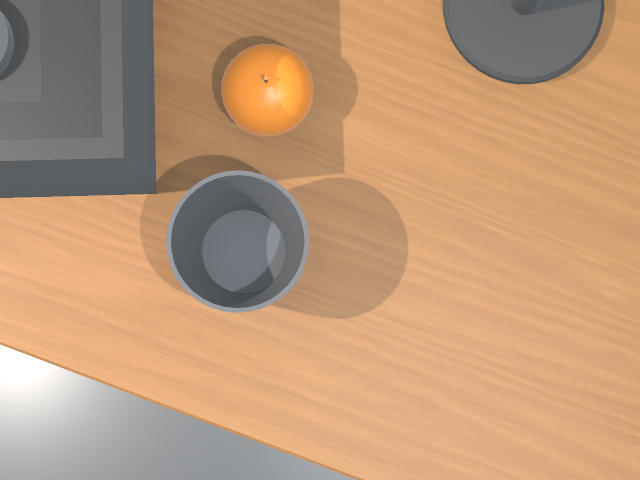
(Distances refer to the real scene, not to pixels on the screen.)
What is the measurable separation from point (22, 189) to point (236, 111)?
6.03 inches

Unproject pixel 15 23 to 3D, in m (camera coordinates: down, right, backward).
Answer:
(-0.153, -0.216, -0.983)

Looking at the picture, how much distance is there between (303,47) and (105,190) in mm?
174

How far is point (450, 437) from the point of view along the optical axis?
962mm

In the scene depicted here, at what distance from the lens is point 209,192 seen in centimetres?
91.1

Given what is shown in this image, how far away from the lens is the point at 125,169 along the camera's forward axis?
853 mm

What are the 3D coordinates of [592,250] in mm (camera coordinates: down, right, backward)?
(7, 191, -974)

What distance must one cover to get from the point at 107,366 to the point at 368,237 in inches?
7.99

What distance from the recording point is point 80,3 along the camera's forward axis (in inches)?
38.76

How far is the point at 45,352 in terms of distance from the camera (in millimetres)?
965

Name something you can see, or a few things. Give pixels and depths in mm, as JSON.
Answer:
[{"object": "cup", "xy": [237, 241], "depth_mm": 969}]

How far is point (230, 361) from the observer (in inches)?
38.01

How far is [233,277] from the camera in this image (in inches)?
38.05

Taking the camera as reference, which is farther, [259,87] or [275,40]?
[275,40]

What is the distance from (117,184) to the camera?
92.1cm

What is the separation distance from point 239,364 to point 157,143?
166 mm
